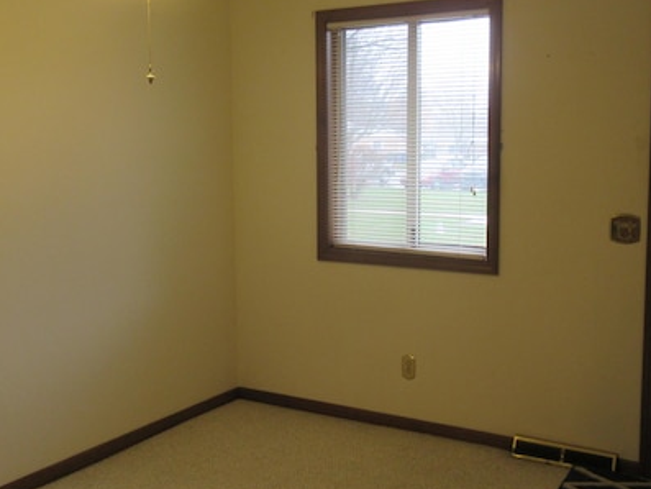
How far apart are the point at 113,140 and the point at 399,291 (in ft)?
5.33

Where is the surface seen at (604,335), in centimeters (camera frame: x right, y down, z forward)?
(129, 42, 322)

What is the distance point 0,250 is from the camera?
3013mm

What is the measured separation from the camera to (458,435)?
12.0 feet

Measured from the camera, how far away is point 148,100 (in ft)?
11.9

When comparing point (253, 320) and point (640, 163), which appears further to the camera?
point (253, 320)

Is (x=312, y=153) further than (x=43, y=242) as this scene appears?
Yes

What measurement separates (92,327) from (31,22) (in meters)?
1.40

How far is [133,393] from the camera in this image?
369cm

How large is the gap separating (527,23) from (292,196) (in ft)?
5.17

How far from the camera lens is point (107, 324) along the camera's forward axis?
352 centimetres

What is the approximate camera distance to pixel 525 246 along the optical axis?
11.1 feet

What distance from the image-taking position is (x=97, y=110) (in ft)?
11.1

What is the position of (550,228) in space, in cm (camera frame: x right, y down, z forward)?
(106, -7, 330)

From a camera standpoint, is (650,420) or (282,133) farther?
(282,133)

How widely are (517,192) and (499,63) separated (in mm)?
626

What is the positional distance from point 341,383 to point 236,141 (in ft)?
5.00

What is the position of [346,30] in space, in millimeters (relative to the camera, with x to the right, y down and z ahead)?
(117, -1159, 3797)

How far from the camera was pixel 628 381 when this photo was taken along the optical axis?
319 cm

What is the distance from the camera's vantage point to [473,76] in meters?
3.44

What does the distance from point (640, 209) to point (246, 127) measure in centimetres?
221
